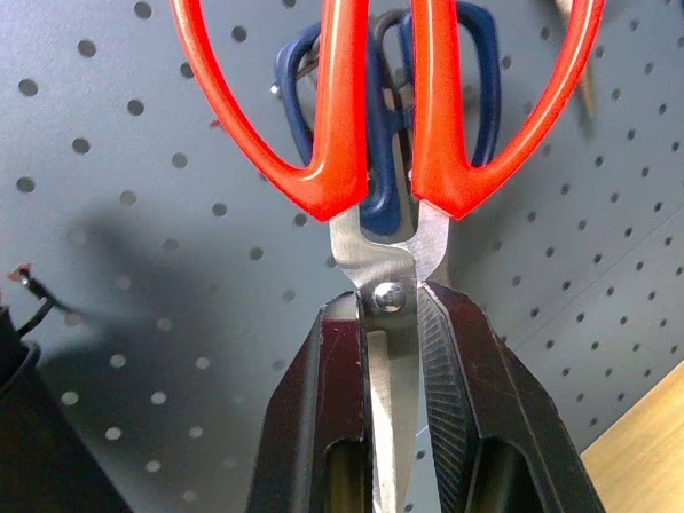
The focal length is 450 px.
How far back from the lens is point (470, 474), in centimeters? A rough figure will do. 6
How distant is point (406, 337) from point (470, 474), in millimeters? 40
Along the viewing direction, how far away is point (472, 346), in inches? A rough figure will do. 3
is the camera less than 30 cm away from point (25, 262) Yes
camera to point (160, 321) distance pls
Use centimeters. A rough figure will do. 20
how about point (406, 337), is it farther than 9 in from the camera No
